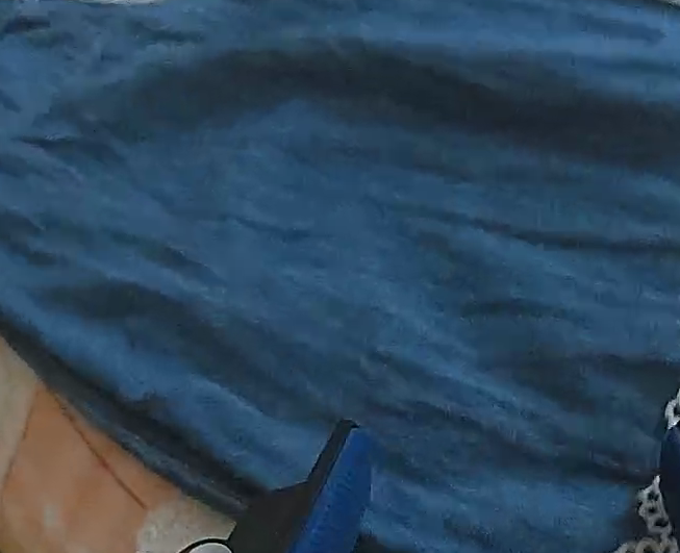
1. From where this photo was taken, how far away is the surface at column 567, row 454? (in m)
I'd estimate 0.119 m.
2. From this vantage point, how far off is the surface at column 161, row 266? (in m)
Its depth is about 0.188 m.
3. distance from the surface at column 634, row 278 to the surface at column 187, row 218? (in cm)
The distance is about 13.1 cm.
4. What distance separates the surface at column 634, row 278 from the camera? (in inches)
Around 5.3 in.
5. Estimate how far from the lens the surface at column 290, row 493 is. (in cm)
It's about 9.6 cm away.
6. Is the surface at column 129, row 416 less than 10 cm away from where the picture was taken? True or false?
false
